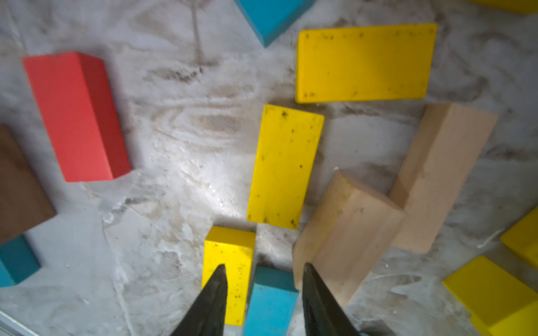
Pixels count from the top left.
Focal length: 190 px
Q1. State whether the gripper appears to the left or right of the short yellow bar @ (229, 250) in the photo.
A1. right

Q2. Does the straight-line distance between the gripper's fingertips and the teal wooden block @ (270, 293) exceed 2cm? True or false?
A2. true

